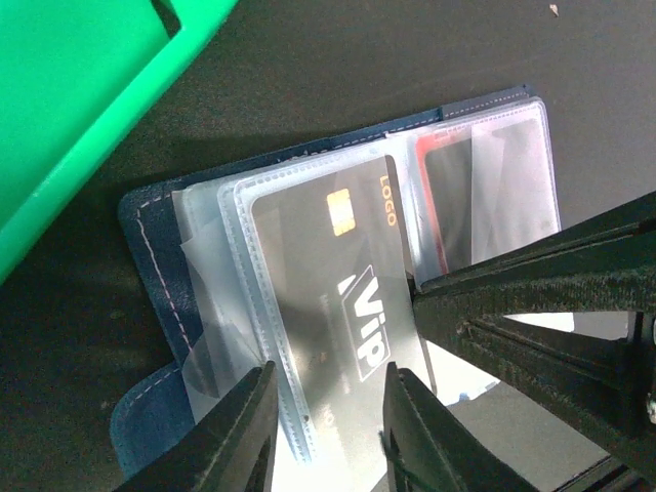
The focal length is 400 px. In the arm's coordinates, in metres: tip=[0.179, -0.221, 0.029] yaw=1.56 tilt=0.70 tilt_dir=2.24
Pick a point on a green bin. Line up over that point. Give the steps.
Green bin: at (87, 64)
Where the gripper would land: (300, 373)
Offset right in the image ≈ -0.048 m
Offset up in the image ≈ 0.064 m
Image right, in the arm's axes = (cos(yaw), sin(yaw)) = (cos(1.56), sin(1.56)) = (0.011, 1.000)
Image up, in the arm's axes = (-sin(yaw), cos(yaw)) = (-1.000, 0.011)
Move = offset right × image right + offset up × image up = -0.048 × (0.011, 1.000) + 0.064 × (-1.000, 0.011) = (-0.065, -0.047) m
Goal = tip + move = (0.179, -0.221) + (-0.065, -0.047) = (0.114, -0.268) m
Length of the move = √((-0.065)² + (-0.047)²) = 0.080 m
Already lined up (within 0.02 m)? 0.080 ≥ 0.02, so no
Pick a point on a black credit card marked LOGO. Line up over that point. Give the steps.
Black credit card marked LOGO: at (363, 306)
Where the gripper would land: (300, 373)
Offset right in the image ≈ 0.022 m
Offset up in the image ≈ 0.015 m
Image right, in the arm's axes = (cos(yaw), sin(yaw)) = (cos(1.56), sin(1.56)) = (0.011, 1.000)
Image up, in the arm's axes = (-sin(yaw), cos(yaw)) = (-1.000, 0.011)
Move = offset right × image right + offset up × image up = 0.022 × (0.011, 1.000) + 0.015 × (-1.000, 0.011) = (-0.015, 0.022) m
Goal = tip + move = (0.179, -0.221) + (-0.015, 0.022) = (0.164, -0.199) m
Length of the move = √((-0.015)² + 0.022²) = 0.027 m
Already lined up (within 0.02 m)? 0.027 ≥ 0.02, so no
